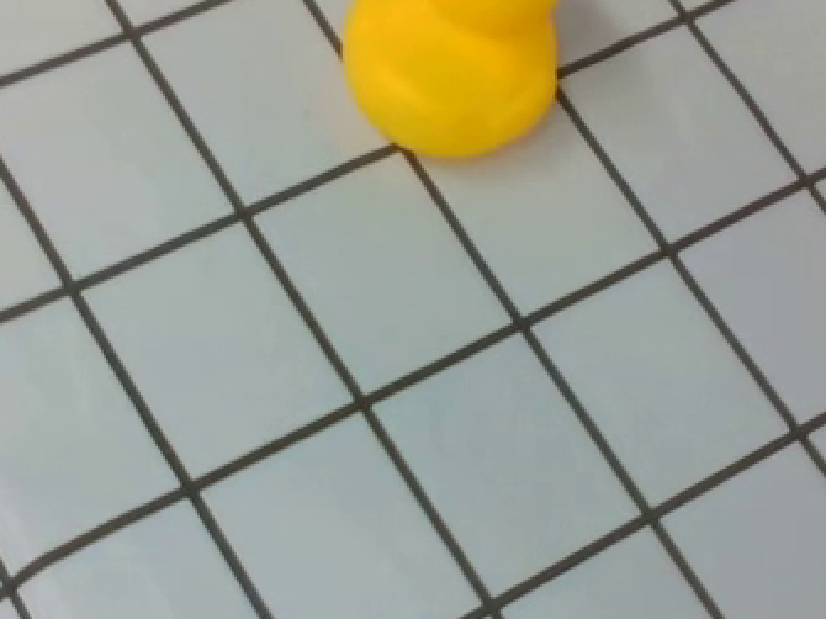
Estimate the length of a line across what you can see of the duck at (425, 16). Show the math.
True size ≈ 4.5 cm
Edges: (348, 8), (554, 30)
Size in pixels = sqrt((554 - 348)^2 + (30 - 8)^2) = 207 px
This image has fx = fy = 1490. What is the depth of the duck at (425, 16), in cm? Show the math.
Distance = focal length * true size / size in pixels = 1490 * 4.5 / 207 = 32.4 cm
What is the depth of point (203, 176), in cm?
31.4
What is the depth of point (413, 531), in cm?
28.5
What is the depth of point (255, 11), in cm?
33.2
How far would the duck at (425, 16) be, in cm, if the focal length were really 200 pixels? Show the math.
Distance = focal length * true size / size in pixels = 200 * 4.5 / 207 = 4.3 cm
